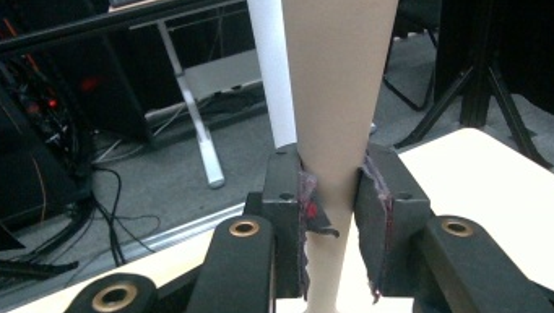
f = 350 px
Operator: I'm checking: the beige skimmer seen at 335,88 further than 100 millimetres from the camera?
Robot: no
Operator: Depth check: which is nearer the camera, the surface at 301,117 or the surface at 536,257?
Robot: the surface at 301,117
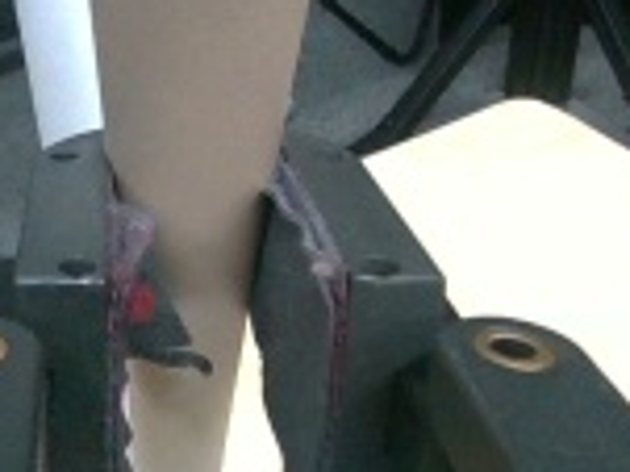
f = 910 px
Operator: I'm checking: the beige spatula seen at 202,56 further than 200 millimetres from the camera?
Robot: no
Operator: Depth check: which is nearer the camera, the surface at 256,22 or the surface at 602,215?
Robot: the surface at 256,22
